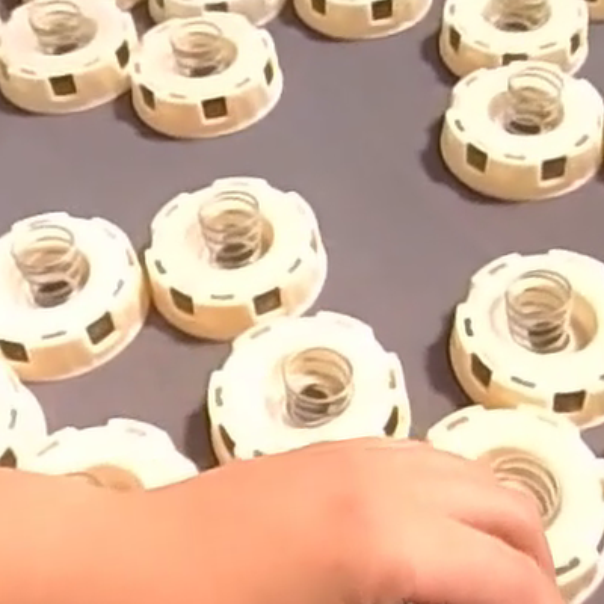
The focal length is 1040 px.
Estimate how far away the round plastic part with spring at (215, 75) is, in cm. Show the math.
Edges: (130, 75), (283, 75)
Actual size ≈ 7.0 cm
Apparent size = 283 − 130 = 153 px
Depth = focal length × actual size ÷ apparent size = 1040 × 7.0 ÷ 153 = 47.6 cm
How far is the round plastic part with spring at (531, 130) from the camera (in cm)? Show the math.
Edges: (440, 130), (603, 130)
Actual size ≈ 6.9 cm
Apparent size = 603 − 440 = 163 px
Depth = focal length × actual size ÷ apparent size = 1040 × 6.9 ÷ 163 = 44.0 cm
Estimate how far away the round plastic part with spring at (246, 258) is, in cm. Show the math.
Edges: (144, 258), (327, 258)
Actual size ≈ 7.0 cm
Apparent size = 327 − 144 = 183 px
Depth = focal length × actual size ÷ apparent size = 1040 × 7.0 ÷ 183 = 39.8 cm
